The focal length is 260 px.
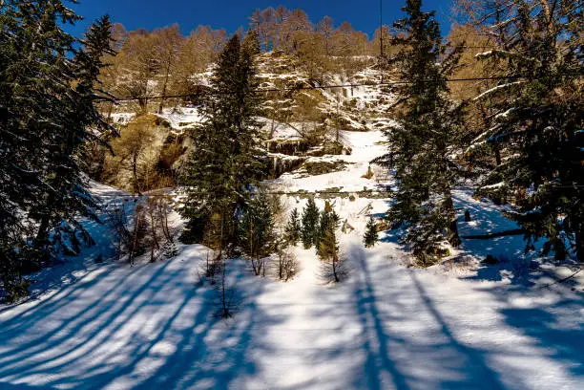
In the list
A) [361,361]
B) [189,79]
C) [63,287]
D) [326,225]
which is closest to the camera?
[361,361]

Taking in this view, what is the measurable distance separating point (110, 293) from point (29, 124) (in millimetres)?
7623

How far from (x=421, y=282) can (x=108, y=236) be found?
59.9 feet

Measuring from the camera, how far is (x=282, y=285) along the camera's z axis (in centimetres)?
1273

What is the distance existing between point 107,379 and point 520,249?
48.0 ft

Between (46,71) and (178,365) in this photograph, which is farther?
(46,71)

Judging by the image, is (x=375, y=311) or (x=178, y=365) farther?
(x=375, y=311)

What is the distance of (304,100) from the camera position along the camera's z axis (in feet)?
128

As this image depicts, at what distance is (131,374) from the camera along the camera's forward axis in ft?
20.7

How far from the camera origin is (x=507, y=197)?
27.1 ft

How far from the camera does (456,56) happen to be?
11984 millimetres

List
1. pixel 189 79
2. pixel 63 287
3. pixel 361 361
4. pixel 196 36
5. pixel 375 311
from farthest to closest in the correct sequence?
pixel 196 36, pixel 189 79, pixel 63 287, pixel 375 311, pixel 361 361

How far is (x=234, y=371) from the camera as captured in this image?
6574mm

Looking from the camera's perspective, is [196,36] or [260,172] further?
[196,36]

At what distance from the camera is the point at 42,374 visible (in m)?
5.92

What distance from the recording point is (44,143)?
11.8 meters

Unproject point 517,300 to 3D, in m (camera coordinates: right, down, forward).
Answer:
(6.64, 3.10, 7.79)

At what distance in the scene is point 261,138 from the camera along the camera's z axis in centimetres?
1895

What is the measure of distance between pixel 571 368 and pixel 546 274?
17.9ft

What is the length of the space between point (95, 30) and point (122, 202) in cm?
1257

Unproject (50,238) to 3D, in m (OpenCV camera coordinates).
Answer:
(-14.29, 2.56, 15.64)

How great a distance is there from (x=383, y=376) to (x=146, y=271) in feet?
41.0

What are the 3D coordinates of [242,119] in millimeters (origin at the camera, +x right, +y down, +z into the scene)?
(-3413, -5268, 18391)
